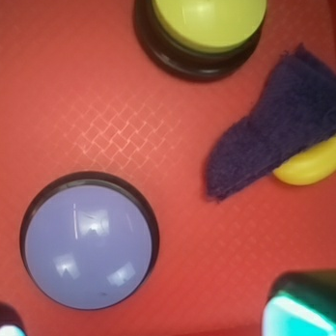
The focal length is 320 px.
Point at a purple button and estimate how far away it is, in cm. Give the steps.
Location: (88, 247)
Endpoints: (39, 289), (137, 191)
Size in the image = √((137 - 39)² + (289 - 191)²) = 139 px
Actual size ≈ 8.0 cm
Depth = focal length × actual size / size in the image = 320 × 8.0 / 139 = 18.4 cm
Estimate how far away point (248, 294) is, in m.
0.230
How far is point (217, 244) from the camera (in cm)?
22.5
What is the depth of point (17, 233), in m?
0.205
